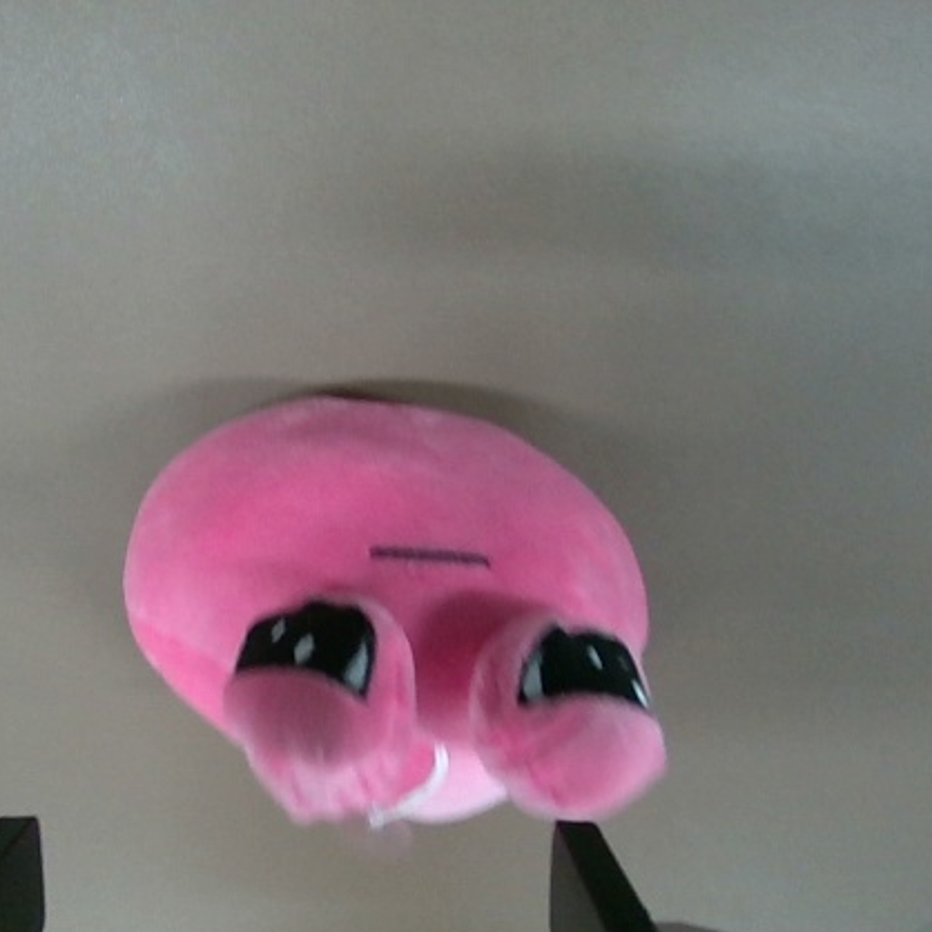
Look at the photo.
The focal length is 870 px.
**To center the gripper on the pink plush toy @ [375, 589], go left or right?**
right

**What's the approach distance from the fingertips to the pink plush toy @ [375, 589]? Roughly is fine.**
9 centimeters

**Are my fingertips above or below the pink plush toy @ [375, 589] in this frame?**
below

